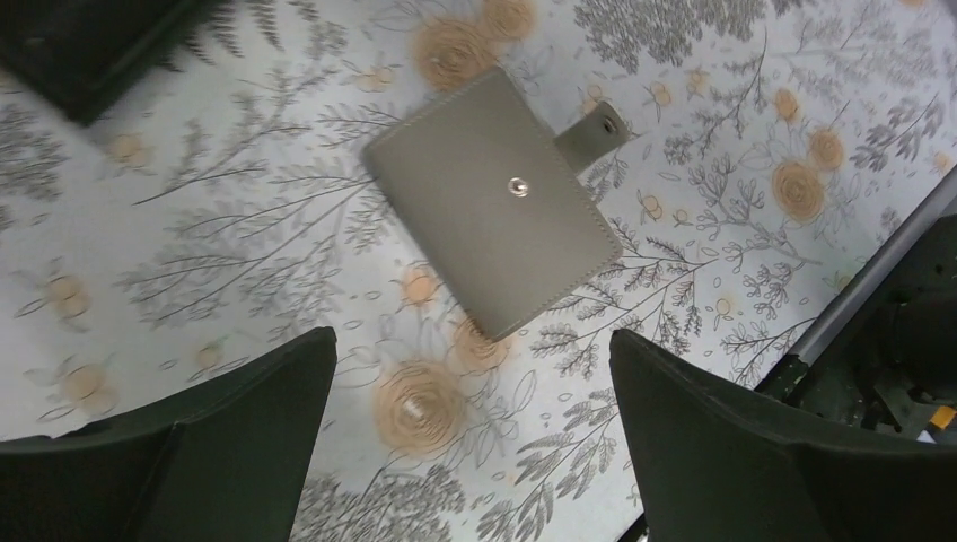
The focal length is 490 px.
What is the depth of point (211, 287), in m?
0.197
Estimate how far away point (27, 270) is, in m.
0.181
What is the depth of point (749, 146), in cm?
28.8
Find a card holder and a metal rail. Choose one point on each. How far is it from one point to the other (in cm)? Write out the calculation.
Card holder: at (493, 200), depth ≈ 21.3 cm
Metal rail: at (880, 271), depth ≈ 29.8 cm
Gap across the image ≈ 24.5 cm
Depth gap = 29.8 − 21.3 = 8.5 cm
Total distance = √(gap across the image² + depth gap²) = √(24.5² + 8.5²) = 25.9 cm
